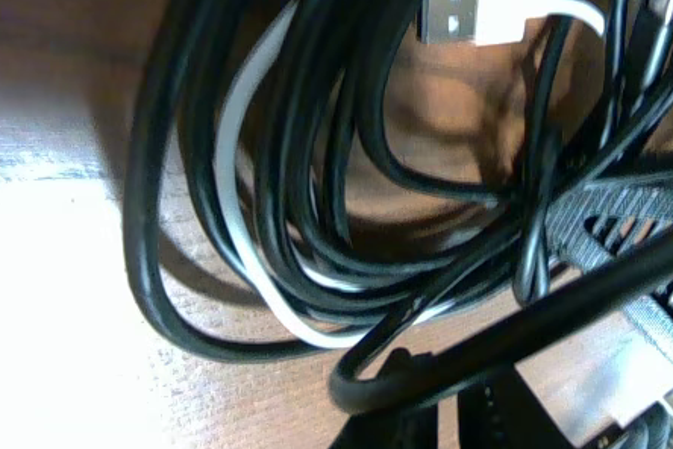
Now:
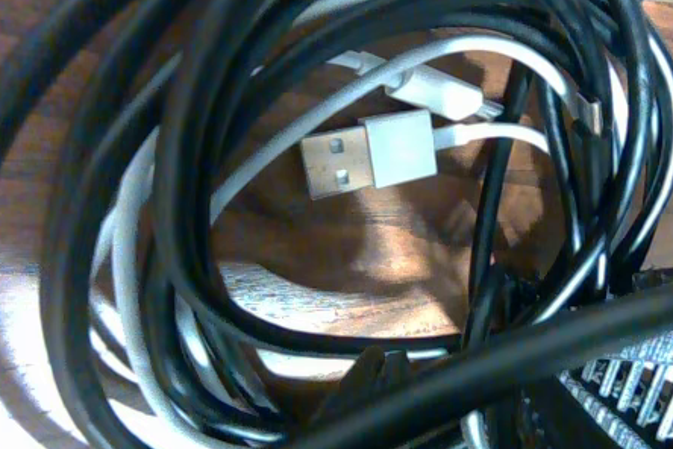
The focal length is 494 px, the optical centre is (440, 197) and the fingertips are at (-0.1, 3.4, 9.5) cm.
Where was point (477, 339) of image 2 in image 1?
[546, 192]
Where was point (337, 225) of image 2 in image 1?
[421, 74]
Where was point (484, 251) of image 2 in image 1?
[540, 117]
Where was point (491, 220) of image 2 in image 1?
[547, 90]
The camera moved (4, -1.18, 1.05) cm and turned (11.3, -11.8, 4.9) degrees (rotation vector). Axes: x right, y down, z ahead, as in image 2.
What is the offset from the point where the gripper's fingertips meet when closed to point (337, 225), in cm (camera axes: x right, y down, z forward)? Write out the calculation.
Same point in image 1: (421, 74)
Lens distortion: small
Corrected for the turn = (421, 74) rotated by (-11.3, 11.8, -4.9) degrees = (517, 171)
Parallax in x = 517 - 337 = 180 px
Pixels from centre = 517 - 440 = 77 px
Depth = (focal length * move right - pixels from centre * move ahead) / parallax = (494 * 4 - 77 * 1.05) / 180 = (1976 - 80.85) / 180 = 1895.15 / 180 = 10.5 cm
Right of the camera = (x - centre x) * depth / focal length = (337 - 440) * 10.5 / 494 = -2.2 cm
Down from the camera = (y - centre y) * depth / focal length = (225 - 197) * 10.5 / 494 = 0.6 cm
Offset = (right, down, depth) - fingertips = (-2.2, 0.6, 10.5) - (-0.1, 3.4, 9.5) = (-2.1, -2.8, 1.0) cm
Between the fingers? no
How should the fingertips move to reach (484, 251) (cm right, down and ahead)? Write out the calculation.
Same point in image 1: (540, 117)
Lens distortion: small
Corrected for the turn = (540, 117) rotated by (-11.3, 11.8, -4.9) degrees = (646, 200)
Parallax in x = 646 - 484 = 162 px
Pixels from centre = 646 - 440 = 206 px
Depth = (focal length * move right - pixels from centre * move ahead) / parallax = (494 * 4 - 206 * 1.05) / 162 = (1976 - 216.3) / 162 = 1759.7 / 162 = 10.9 cm
Right of the camera = (x - centre x) * depth / focal length = (484 - 440) * 10.9 / 494 = 1.0 cm
Down from the camera = (y - centre y) * depth / focal length = (251 - 197) * 10.9 / 494 = 1.2 cm
Offset = (right, down, depth) - fingertips = (1.0, 1.2, 10.9) - (-0.1, 3.4, 9.5) = (1.1, -2.2, 1.4) cm
Between the fingers? no
